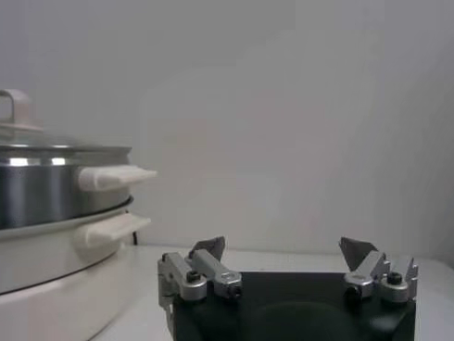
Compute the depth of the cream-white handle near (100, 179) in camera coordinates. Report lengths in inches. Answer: Roughly 12.5 in from the viewpoint.
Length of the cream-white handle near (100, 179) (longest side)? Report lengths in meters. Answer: Around 0.086 m long.
